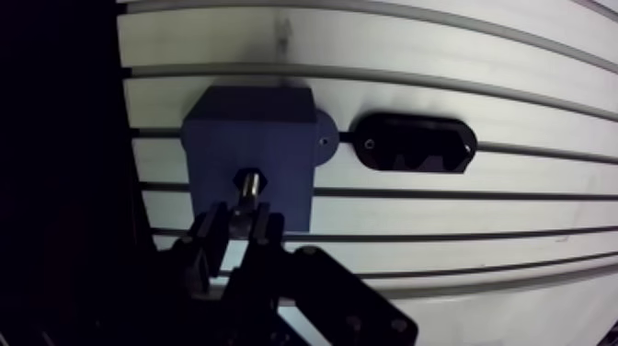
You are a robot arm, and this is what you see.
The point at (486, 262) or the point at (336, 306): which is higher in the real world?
The point at (336, 306) is higher.

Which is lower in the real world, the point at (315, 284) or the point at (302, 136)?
It's the point at (302, 136).

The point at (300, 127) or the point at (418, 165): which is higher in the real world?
It's the point at (300, 127).

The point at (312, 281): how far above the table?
It's 0.165 m up.

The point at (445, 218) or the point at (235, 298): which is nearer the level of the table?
The point at (445, 218) is lower.

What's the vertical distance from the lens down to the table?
The camera is at 0.247 m.

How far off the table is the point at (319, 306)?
It's 0.174 m up.

